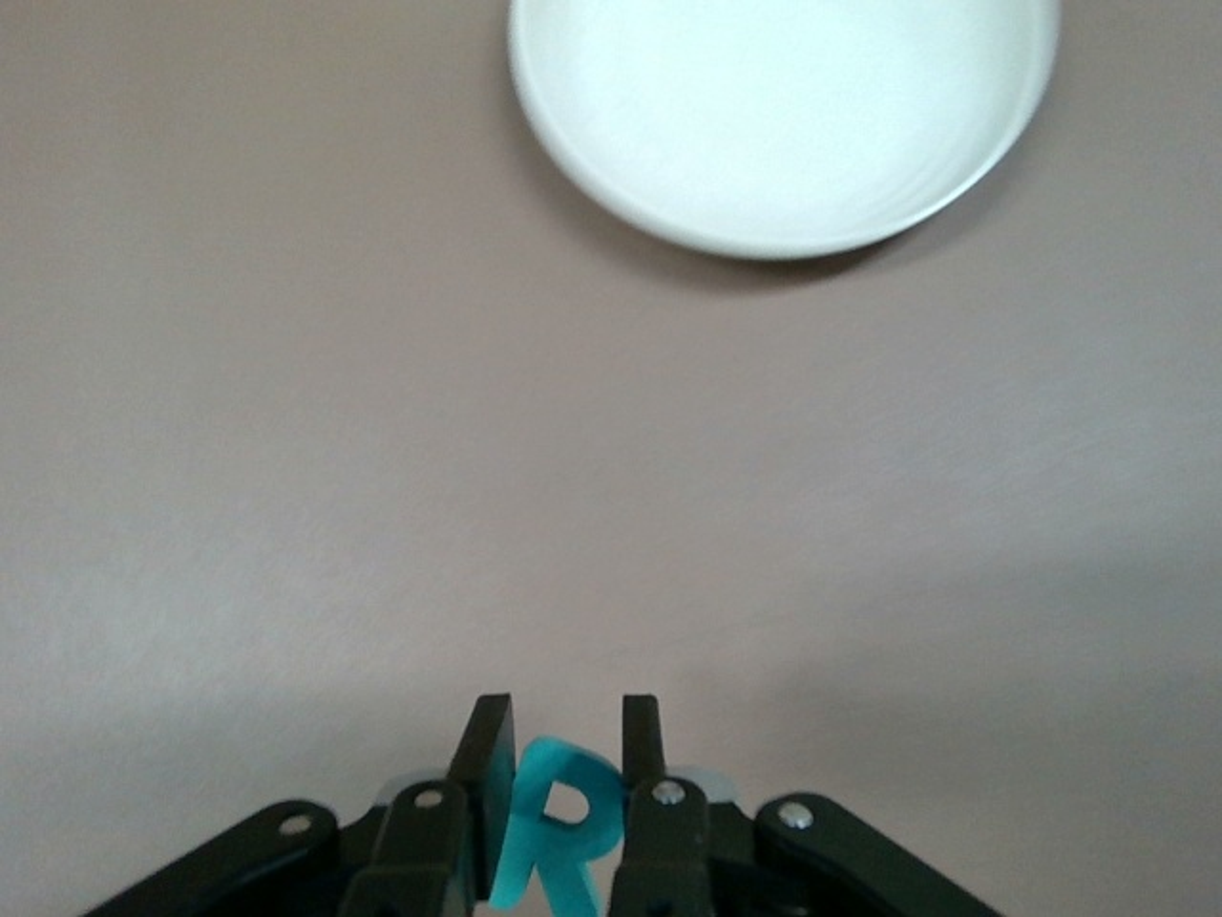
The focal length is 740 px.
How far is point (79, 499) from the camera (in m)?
0.283
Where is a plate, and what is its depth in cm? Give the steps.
Pixel: (745, 128)
Edge pixels: (533, 128), (1022, 128)
Span in the image = 1022 - 533 = 489 px
Actual span ≈ 17.6 cm
Depth = focal length * actual span / span in the image = 740 * 17.6 / 489 = 26.6 cm
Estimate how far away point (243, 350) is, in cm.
29.0
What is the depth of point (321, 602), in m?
0.270
